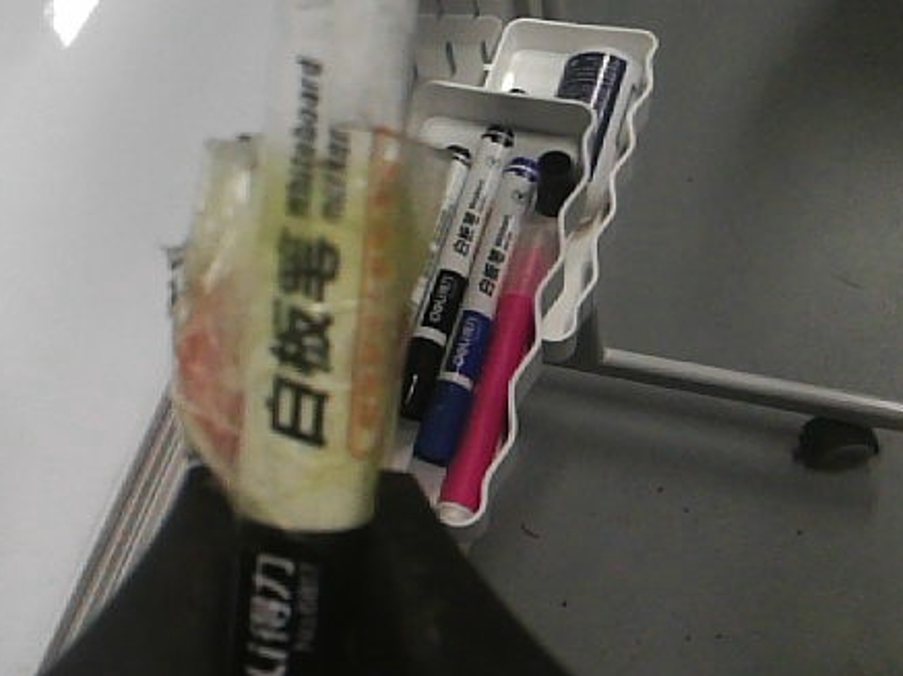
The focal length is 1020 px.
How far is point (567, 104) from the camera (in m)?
0.456
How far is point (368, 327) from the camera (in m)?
0.095
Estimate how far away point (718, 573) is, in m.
0.985
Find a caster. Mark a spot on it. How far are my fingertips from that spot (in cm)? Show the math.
Where the fingertips would meet: pixel (299, 546), depth ≈ 11.6 cm
Caster: pixel (823, 441), depth ≈ 99.8 cm
Ahead = object depth - fingertip depth = 99.8 - 11.6 = 88.2 cm
Right of the fingertips ≈ 50.5 cm
Down from the fingertips ≈ 14.6 cm
Total distance = √(ahead² + right² + down²) = √(88.2² + 50.5² + 14.6²) = 102.7 cm
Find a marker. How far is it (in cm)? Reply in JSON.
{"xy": [333, 216], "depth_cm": 9.4}
